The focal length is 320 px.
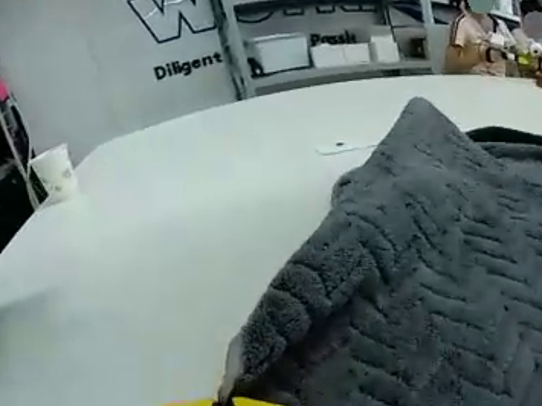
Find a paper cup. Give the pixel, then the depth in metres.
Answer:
(49, 171), 0.433 metres

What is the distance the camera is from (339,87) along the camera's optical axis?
0.891m

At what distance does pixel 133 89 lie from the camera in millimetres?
2290

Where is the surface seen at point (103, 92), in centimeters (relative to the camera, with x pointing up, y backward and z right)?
(92.3, -219.2, -126.0)

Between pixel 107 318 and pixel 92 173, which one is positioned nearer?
pixel 107 318

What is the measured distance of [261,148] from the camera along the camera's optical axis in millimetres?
454

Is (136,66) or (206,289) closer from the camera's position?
(206,289)

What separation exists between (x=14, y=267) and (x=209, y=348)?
0.953 ft

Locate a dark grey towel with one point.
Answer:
[487, 302]

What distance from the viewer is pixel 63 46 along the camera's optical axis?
1914 millimetres

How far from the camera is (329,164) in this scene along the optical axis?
360mm

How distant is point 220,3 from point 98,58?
1028mm

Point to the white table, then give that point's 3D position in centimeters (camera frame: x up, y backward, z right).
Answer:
[136, 257], at (-4.4, -25.2, -11.3)

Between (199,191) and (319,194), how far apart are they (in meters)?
0.138

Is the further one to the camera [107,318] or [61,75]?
[61,75]

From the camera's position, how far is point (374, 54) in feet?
7.711

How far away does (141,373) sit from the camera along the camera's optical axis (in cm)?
14.4

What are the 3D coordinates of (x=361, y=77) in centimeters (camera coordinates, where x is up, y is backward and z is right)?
(111.2, -261.4, 80.9)

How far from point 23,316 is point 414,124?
1.241ft

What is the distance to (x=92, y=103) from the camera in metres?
2.176
